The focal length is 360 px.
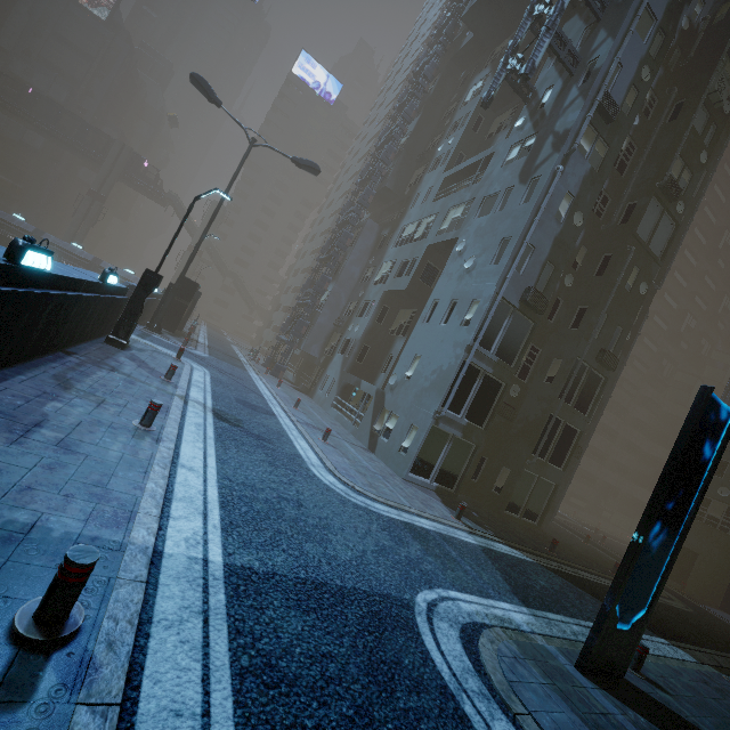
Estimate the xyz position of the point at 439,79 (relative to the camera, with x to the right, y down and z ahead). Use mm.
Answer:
(6176, -23619, 30172)

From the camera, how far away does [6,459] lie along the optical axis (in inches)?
178

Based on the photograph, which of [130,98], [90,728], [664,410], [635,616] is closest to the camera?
[90,728]

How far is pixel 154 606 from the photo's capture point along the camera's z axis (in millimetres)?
3557

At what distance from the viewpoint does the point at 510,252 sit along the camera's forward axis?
1515cm

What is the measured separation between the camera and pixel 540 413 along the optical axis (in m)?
17.7

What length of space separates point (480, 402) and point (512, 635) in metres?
10.3

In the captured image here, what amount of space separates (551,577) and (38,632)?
12.8 meters

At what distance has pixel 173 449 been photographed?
7.08m

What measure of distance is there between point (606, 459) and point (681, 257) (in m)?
26.3

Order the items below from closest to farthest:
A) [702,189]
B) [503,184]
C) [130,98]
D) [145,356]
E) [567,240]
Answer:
1. [145,356]
2. [567,240]
3. [503,184]
4. [702,189]
5. [130,98]

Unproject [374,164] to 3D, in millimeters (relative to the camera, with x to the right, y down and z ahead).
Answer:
(844, -17430, 31781)

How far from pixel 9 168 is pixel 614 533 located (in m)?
102

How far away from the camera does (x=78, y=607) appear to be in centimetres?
307

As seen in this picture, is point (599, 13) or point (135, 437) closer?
point (135, 437)

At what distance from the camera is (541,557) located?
13508 millimetres

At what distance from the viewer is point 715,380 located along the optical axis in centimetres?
5081

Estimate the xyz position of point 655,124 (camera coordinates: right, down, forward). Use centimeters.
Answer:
(1551, -1283, 1950)

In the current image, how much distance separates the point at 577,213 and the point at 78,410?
62.4 feet

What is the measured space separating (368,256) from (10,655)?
2977 cm

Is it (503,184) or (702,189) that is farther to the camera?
(702,189)

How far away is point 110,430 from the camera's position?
6.61 meters

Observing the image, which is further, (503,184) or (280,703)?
(503,184)
